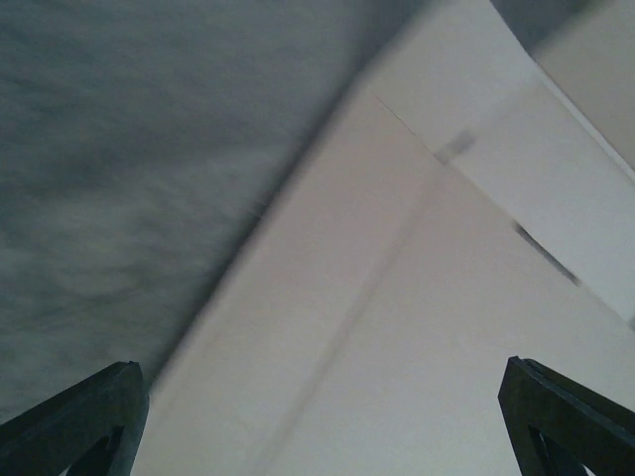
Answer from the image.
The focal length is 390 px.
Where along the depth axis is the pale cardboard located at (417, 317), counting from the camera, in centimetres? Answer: 20.2 centimetres
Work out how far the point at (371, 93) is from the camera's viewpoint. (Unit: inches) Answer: 7.4 inches
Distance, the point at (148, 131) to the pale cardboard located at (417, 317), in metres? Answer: 0.153 metres
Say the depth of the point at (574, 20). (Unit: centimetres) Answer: 23.1 centimetres
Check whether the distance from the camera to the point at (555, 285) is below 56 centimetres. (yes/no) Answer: yes
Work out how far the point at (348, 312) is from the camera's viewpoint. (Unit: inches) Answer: 7.4 inches
